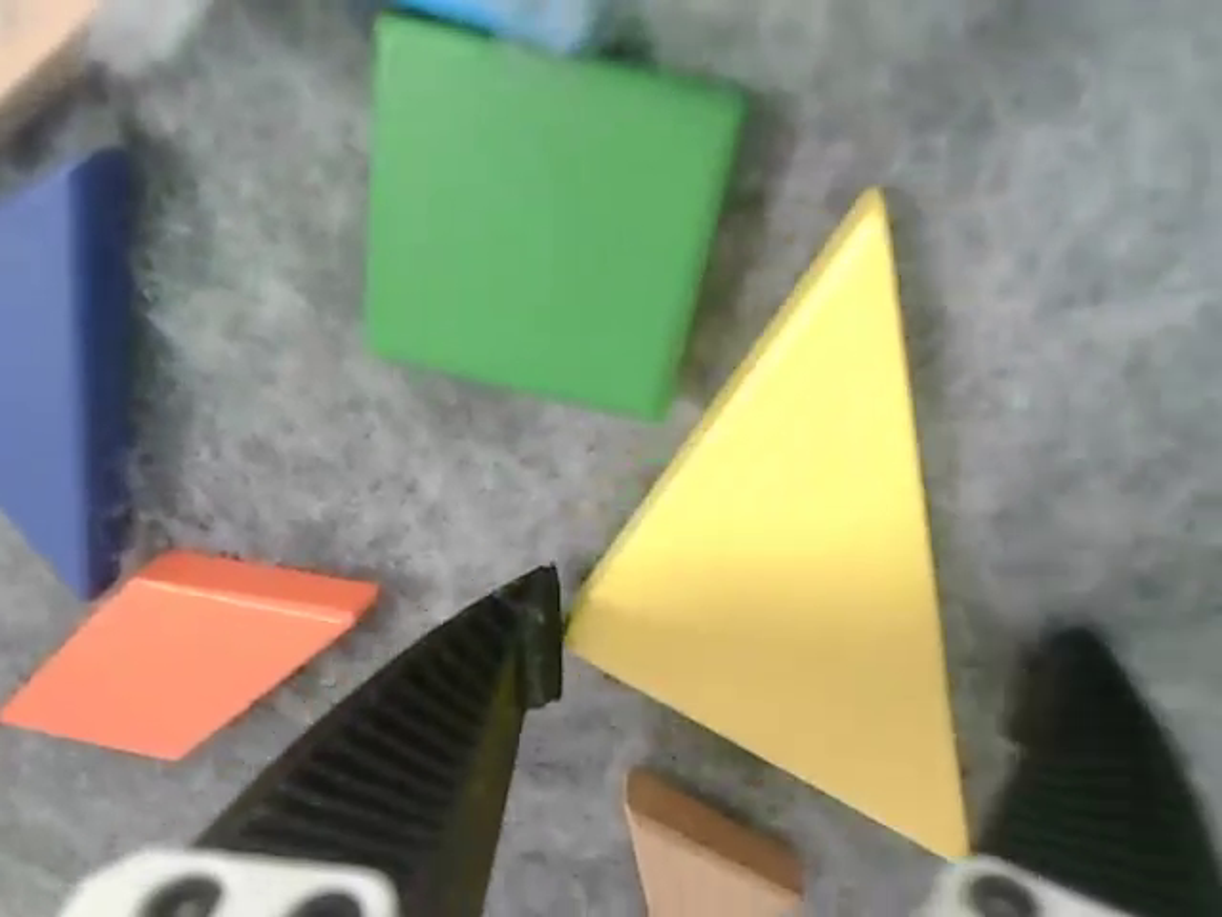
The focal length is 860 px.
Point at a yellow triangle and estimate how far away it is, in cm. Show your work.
Location: (802, 554)
Edges: (596, 563), (927, 521)
Span in the image = √((927 - 596)² + (563 - 521)²) = 334 px
True span ≈ 4.1 cm
Depth = focal length × true span / span in the image = 860 × 4.1 / 334 = 10.6 cm
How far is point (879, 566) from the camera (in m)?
0.104
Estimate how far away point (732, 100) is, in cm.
8.0
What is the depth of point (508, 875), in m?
0.152
